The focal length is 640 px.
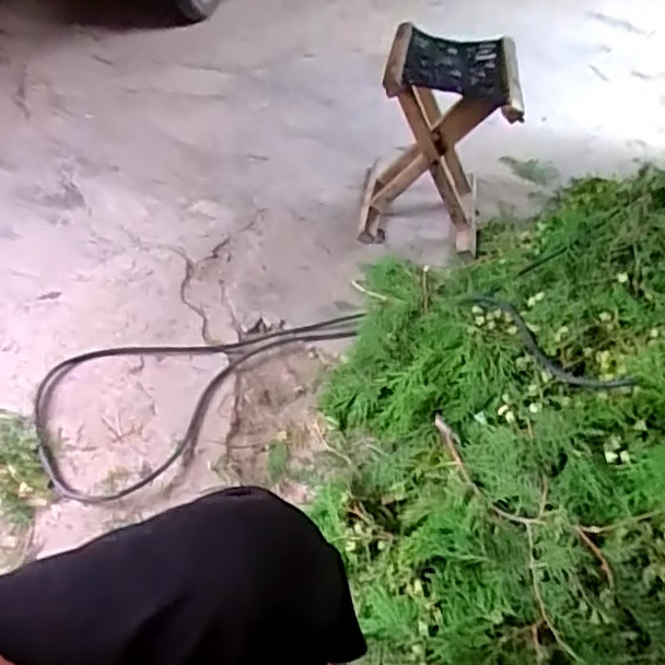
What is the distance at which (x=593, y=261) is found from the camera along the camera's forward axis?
0.92m

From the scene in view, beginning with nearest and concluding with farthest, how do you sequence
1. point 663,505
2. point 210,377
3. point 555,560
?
point 663,505 < point 555,560 < point 210,377

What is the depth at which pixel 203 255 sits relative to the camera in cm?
120.6

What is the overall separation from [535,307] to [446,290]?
0.24m

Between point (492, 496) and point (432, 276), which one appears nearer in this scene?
point (492, 496)

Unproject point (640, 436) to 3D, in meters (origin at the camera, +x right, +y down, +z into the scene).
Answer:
(0.375, 0.127, 0.776)

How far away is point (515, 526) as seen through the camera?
2.327 feet

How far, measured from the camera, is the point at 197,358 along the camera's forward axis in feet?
3.29

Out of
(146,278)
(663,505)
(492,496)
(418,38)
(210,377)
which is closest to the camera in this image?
(663,505)

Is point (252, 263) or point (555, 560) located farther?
point (252, 263)

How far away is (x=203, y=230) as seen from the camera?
1254 mm

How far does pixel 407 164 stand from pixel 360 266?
26.2 centimetres

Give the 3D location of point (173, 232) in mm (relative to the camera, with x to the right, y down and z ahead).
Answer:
(-302, -190, 1209)

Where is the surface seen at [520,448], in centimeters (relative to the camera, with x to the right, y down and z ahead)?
(22.7, 14.1, 76.9)

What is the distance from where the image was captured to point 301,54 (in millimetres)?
2154

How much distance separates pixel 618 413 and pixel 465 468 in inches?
7.73

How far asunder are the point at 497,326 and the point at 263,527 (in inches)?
26.42

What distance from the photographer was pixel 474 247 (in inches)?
50.72

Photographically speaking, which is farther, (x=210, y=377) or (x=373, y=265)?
(x=373, y=265)

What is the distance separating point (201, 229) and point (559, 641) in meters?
0.93

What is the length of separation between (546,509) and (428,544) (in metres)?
0.14

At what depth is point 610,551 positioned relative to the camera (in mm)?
664

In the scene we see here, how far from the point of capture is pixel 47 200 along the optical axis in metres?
1.26
